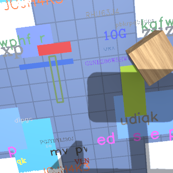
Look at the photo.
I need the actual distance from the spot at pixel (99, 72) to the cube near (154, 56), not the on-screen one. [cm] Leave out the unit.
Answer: 6.0
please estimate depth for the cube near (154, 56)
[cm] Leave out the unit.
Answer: 20.4
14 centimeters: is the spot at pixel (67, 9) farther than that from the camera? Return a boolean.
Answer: true
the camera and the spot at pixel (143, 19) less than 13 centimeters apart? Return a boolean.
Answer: false
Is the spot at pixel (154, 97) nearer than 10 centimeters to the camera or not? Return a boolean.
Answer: false
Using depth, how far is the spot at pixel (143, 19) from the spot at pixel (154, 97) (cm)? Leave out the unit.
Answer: 7.6
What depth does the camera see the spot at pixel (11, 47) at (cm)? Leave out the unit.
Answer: 24.4
